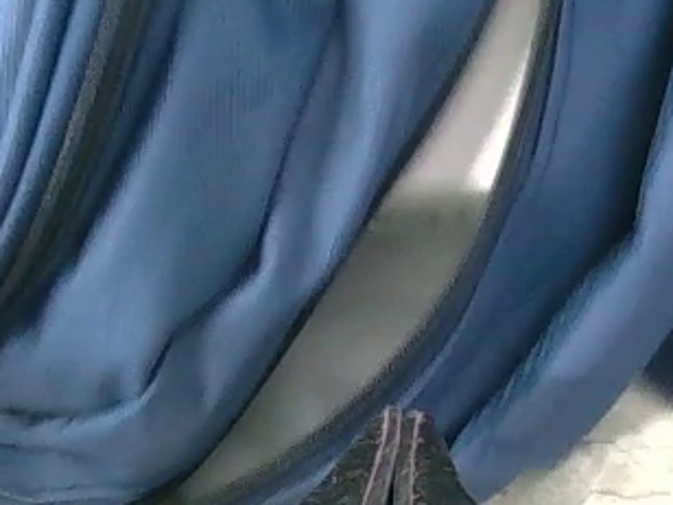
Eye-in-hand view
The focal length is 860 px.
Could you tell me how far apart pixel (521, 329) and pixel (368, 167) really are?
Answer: 4.2 cm
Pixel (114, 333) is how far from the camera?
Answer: 17.8 cm
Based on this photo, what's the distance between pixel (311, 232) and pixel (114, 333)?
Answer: 4.7 cm
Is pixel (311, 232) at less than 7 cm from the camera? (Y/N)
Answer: N
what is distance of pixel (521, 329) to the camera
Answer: 16.1 cm
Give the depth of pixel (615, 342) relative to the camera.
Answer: 15.3 cm
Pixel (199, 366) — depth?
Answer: 18.2 cm
